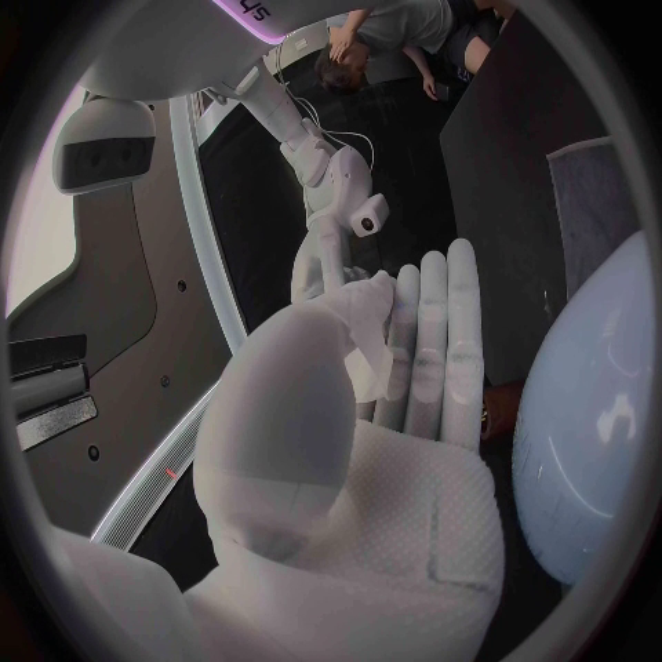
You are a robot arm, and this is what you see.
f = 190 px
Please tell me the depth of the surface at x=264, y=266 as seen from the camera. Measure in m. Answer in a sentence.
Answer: In camera coordinates, the surface at x=264, y=266 has a depth of 1.344 m.
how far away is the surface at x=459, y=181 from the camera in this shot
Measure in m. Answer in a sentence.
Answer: The picture puts the surface at x=459, y=181 at a depth of 0.388 m.
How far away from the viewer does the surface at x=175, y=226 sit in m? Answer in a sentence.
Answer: The z-distance from the camera to the surface at x=175, y=226 is 1.118 m.
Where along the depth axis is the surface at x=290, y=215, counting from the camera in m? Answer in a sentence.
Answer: In this image, the depth of the surface at x=290, y=215 is roughly 1.129 m.
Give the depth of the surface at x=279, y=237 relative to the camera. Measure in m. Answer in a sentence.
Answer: The surface at x=279, y=237 lies at roughly 1.212 m from the camera.
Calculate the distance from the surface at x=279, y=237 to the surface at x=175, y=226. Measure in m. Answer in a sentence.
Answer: The distance of the surface at x=279, y=237 from the surface at x=175, y=226 is about 0.936 m.
